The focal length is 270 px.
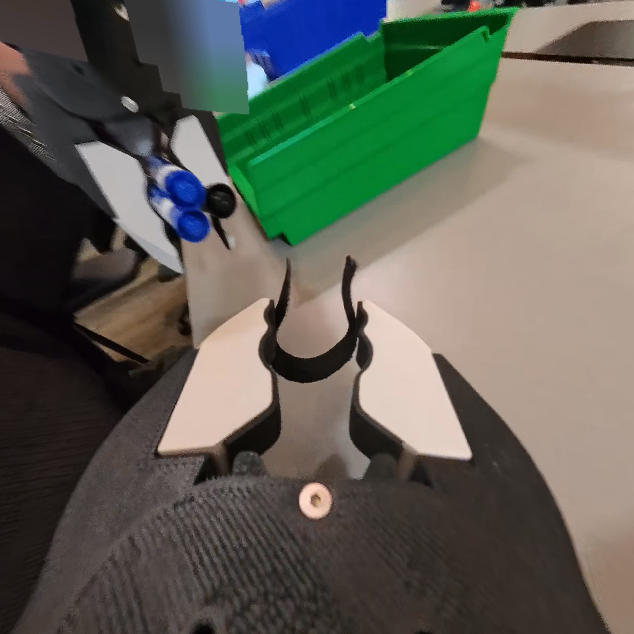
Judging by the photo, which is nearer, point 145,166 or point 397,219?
point 145,166

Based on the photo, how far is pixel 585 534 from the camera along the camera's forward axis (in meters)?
0.122

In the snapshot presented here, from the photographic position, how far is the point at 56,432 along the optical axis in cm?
20.0

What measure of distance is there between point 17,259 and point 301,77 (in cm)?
40.0

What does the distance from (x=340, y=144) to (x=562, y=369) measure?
24.9cm

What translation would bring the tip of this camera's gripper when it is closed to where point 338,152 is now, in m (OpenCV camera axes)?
(0.021, -0.151, 0.110)

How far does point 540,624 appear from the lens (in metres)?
0.038

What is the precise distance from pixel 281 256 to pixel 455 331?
20.3cm

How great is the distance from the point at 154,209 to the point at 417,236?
0.740 feet

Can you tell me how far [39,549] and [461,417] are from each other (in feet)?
0.845

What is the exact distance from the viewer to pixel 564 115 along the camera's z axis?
293 mm

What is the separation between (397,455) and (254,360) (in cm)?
5.1

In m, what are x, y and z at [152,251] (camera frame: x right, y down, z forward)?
(-0.121, -0.048, 0.196)

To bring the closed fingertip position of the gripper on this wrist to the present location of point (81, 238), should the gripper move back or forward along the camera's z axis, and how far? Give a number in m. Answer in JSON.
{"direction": "forward", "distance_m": 0.146}

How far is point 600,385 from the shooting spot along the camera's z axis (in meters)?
0.151

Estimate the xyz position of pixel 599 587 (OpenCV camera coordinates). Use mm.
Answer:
(119, 114, 112)

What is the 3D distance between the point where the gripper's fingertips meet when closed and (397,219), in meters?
0.192

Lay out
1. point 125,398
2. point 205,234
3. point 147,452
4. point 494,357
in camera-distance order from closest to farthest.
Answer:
point 147,452 → point 205,234 → point 494,357 → point 125,398

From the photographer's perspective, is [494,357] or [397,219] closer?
[494,357]

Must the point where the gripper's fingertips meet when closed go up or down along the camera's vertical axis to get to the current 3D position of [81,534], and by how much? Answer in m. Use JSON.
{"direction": "down", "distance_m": 0.047}

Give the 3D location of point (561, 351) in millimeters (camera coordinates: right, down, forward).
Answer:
(153, 22, 167)

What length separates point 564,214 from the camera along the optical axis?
22.2cm

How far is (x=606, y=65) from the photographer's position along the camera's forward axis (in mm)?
322

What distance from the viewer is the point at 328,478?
16.8cm

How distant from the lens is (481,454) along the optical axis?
0.207ft

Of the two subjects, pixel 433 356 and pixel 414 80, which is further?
pixel 414 80

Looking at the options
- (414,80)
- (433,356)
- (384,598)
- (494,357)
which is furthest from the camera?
(414,80)
